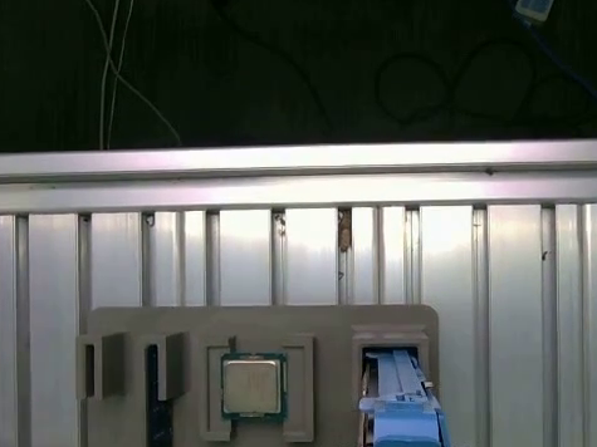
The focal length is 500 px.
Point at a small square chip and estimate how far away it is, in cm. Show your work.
Position in the image: (251, 384)
Endpoints: (221, 386), (284, 386)
Span in pixels = 284 − 221 = 63 px
Actual span ≈ 3.5 cm
Distance = focal length × actual span ÷ span in pixels = 500 × 3.5 ÷ 63 = 27.8 cm
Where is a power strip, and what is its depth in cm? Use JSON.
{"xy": [528, 6], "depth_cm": 110.4}
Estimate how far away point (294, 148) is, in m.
0.297
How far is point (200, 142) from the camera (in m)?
1.148
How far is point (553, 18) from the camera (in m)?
1.109
